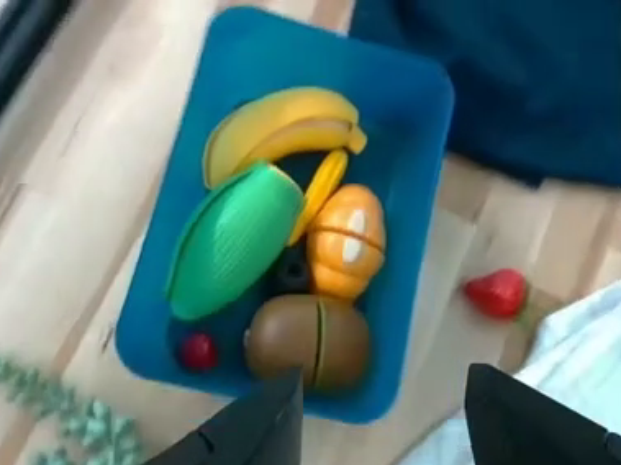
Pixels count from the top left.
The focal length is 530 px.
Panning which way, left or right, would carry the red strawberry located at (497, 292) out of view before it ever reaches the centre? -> left
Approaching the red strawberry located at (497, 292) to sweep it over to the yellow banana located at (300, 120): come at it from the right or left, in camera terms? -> right
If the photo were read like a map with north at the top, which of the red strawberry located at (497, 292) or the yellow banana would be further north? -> the yellow banana
